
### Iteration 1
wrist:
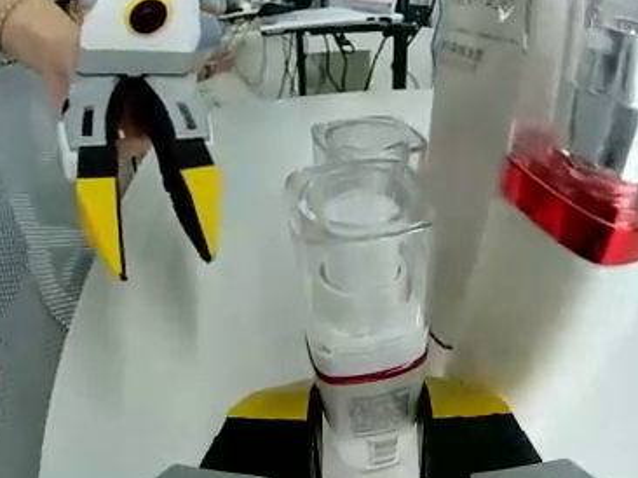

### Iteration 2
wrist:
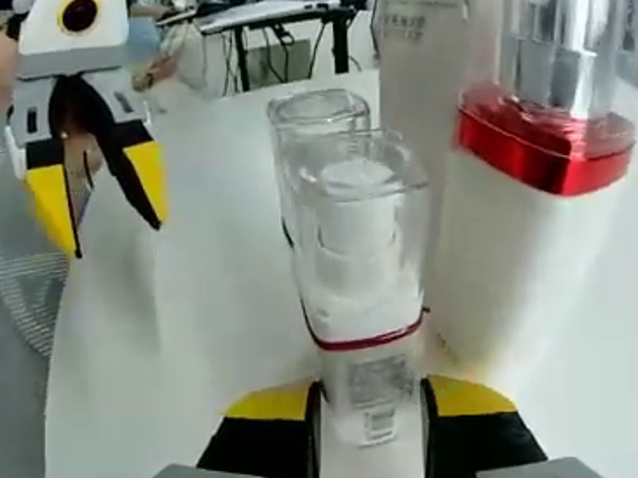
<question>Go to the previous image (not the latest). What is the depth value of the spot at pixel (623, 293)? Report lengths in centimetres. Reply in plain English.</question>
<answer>The range from the camera to the spot at pixel (623, 293) is 5.4 cm.</answer>
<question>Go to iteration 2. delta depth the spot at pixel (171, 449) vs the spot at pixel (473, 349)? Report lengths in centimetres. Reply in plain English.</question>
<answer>The front-to-back separation from the spot at pixel (473, 349) back to the spot at pixel (171, 449) is 4.2 cm.</answer>
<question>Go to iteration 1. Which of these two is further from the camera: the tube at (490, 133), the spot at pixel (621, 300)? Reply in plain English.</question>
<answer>Comparing the spot at pixel (621, 300) and the tube at (490, 133), the more distant object is the tube at (490, 133).</answer>
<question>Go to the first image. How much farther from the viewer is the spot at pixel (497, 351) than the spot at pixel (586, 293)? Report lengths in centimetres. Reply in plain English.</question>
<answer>The front-to-back separation from the spot at pixel (586, 293) back to the spot at pixel (497, 351) is 2.8 cm.</answer>
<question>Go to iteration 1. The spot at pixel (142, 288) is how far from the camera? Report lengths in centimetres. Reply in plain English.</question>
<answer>The spot at pixel (142, 288) lies at roughly 23.2 cm from the camera.</answer>
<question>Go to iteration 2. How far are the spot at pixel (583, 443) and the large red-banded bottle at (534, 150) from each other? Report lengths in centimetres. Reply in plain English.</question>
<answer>The distance of the spot at pixel (583, 443) from the large red-banded bottle at (534, 150) is about 14.0 cm.</answer>
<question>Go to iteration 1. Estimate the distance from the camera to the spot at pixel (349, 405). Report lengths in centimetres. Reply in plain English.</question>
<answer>The distance from the camera to the spot at pixel (349, 405) is 9.0 cm.</answer>
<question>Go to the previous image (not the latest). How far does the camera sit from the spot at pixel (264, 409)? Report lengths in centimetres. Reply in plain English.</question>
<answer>The distance from the camera to the spot at pixel (264, 409) is 9.1 cm.</answer>
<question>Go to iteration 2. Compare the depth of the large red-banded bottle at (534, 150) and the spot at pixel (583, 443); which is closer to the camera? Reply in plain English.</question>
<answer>Of the large red-banded bottle at (534, 150) and the spot at pixel (583, 443), nearest the camera position is the large red-banded bottle at (534, 150).</answer>
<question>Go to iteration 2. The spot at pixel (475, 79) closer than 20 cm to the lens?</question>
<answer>yes</answer>
